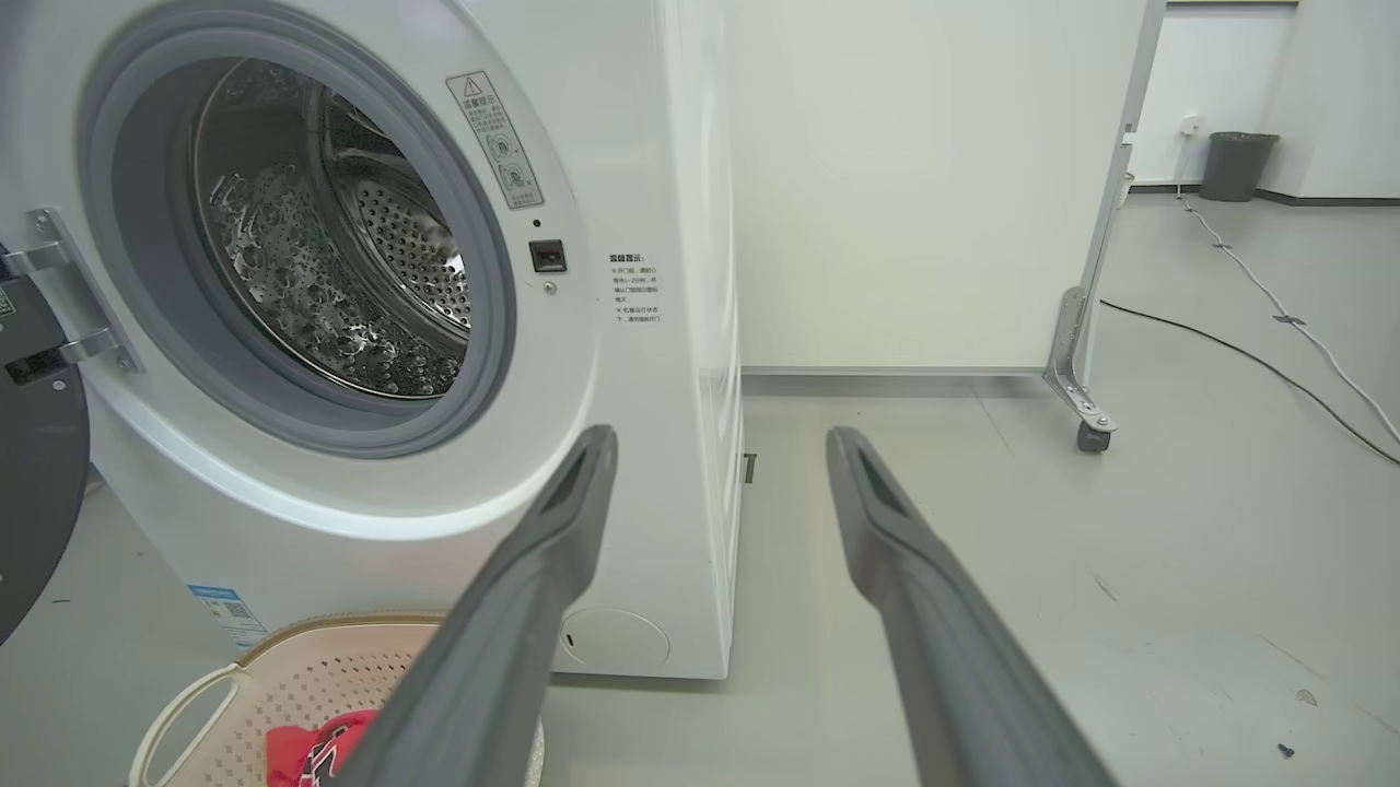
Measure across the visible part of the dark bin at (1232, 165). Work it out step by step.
Physical size: about 23.6 cm
Opposite edges: (1206, 160), (1262, 171)
Size in pixels = sqrt((1262 - 1206)^2 + (171 - 160)^2) = 57 px
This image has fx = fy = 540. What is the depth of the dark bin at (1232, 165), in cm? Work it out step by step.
Distance = focal length * physical size / size in pixels = 540 * 23.6 / 57 = 223.6 cm
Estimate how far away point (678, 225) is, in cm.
31.3
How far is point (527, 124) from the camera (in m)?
0.30
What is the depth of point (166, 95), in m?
0.35
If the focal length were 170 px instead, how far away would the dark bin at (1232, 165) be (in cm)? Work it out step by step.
Distance = focal length * physical size / size in pixels = 170 * 23.6 / 57 = 70.4 cm
